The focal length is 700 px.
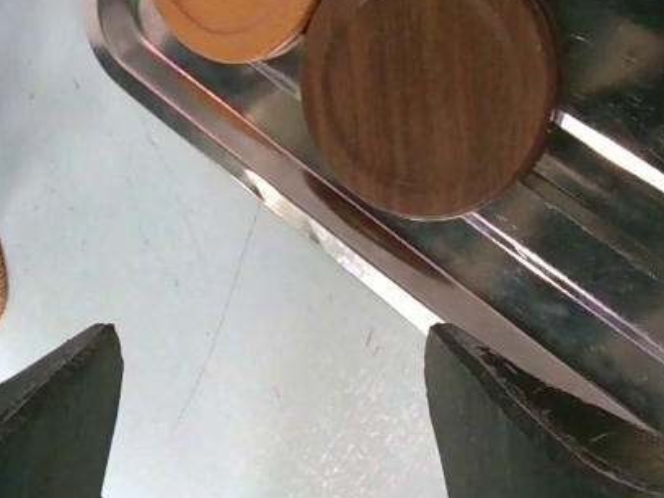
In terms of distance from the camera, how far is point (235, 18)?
264 millimetres

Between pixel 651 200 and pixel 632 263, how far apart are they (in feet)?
0.068

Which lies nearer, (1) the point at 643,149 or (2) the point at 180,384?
(1) the point at 643,149

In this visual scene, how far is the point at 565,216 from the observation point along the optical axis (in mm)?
230

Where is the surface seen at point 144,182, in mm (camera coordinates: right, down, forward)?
(-90, -32, 329)

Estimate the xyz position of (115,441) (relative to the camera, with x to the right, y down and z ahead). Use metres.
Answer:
(-0.129, 0.114, 0.406)

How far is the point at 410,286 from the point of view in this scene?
26.0 centimetres

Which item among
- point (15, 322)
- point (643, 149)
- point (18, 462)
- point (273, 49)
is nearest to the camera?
point (18, 462)

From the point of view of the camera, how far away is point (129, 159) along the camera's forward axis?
1.082 feet

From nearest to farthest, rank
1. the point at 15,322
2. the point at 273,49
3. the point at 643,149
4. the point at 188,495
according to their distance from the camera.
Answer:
1. the point at 643,149
2. the point at 273,49
3. the point at 188,495
4. the point at 15,322

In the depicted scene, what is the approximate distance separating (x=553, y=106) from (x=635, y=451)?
6.01 inches

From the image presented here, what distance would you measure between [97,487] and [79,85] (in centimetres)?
25.5

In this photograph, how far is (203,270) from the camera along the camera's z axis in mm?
325

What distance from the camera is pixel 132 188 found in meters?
0.334

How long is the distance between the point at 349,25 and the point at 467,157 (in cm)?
6.0

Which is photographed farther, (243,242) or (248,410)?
(248,410)

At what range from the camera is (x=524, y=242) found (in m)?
0.240

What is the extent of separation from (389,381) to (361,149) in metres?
0.096

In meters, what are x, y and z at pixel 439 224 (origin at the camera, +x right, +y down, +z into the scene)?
(0.038, -0.009, 0.255)

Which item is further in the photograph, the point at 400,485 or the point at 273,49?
the point at 400,485

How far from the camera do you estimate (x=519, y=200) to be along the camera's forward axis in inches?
9.32

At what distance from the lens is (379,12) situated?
23.4 centimetres

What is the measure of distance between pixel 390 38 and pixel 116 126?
6.07 inches
